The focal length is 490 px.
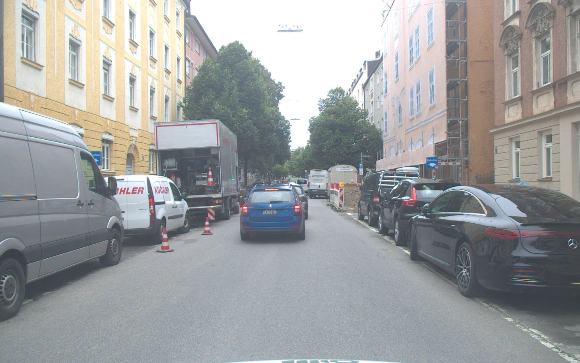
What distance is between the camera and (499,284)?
603 centimetres

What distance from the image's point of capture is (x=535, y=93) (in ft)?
62.9

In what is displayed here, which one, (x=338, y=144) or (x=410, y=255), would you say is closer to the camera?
(x=410, y=255)

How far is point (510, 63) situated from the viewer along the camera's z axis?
71.1 feet

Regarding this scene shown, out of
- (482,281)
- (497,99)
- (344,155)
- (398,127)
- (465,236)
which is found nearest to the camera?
(482,281)

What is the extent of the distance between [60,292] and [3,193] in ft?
6.56

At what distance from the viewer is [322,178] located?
152 ft

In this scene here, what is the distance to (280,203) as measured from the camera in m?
12.4

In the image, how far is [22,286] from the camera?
6.05 meters

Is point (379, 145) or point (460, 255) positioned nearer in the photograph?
point (460, 255)

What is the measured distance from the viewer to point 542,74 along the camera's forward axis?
1904 cm

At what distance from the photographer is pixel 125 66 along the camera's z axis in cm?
2804

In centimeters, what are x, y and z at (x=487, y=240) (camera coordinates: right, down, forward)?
(250, 76, 634)

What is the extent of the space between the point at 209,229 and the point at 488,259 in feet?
33.4

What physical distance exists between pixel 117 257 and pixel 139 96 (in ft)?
74.4

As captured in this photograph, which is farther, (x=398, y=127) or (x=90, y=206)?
(x=398, y=127)

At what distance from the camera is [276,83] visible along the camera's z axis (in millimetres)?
66865

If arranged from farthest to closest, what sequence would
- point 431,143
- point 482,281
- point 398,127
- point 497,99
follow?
point 398,127, point 431,143, point 497,99, point 482,281

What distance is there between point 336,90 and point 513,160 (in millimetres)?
35441

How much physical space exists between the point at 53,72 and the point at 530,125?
1948 centimetres

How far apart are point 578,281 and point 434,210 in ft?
11.0

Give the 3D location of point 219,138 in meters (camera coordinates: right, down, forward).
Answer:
(-2.95, -1.51, 19.14)

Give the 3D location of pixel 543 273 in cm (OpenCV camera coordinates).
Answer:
(299, 108, 585)
